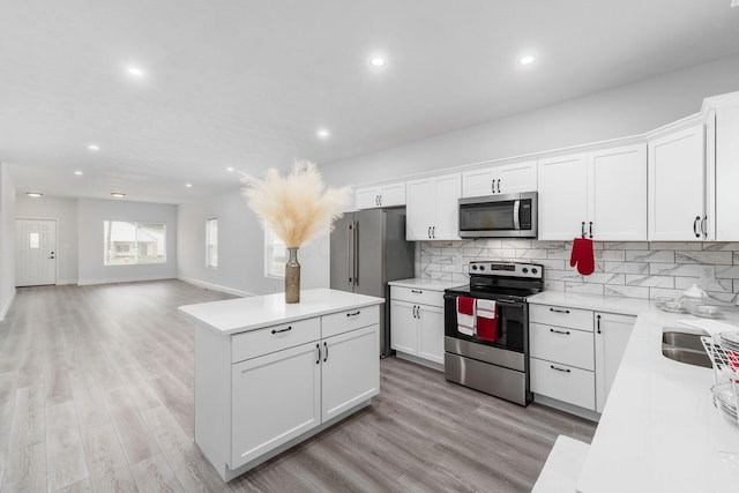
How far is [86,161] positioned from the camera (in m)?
5.29

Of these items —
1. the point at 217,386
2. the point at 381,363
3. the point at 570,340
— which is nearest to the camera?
the point at 217,386

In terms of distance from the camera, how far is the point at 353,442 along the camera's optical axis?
228 centimetres

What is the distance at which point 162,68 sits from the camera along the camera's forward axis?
258 cm

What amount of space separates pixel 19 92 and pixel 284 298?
298 centimetres

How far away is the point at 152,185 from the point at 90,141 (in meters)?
3.46

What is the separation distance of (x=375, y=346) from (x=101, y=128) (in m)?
3.97

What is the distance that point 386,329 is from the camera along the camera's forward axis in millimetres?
3916

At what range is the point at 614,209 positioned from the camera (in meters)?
2.62

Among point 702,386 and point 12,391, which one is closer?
point 702,386

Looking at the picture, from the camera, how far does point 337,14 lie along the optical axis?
2.00 m

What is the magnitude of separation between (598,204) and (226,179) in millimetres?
6381

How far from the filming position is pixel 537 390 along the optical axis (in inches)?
109

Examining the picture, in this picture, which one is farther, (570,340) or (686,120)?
(570,340)

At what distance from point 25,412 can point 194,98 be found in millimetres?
2918

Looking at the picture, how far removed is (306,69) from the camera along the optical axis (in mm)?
2625

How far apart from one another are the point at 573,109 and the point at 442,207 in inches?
58.1

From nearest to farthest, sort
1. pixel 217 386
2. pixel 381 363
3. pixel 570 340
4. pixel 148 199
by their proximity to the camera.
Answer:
pixel 217 386 < pixel 570 340 < pixel 381 363 < pixel 148 199

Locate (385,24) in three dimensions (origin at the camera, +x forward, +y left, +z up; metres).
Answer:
(2.09, -0.10, 1.38)

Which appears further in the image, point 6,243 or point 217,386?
point 6,243

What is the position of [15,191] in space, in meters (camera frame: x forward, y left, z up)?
(8.31, 8.77, 1.37)

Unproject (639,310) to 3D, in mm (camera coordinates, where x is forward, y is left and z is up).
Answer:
(2332, -1874, -442)

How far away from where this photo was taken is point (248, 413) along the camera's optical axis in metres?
1.92
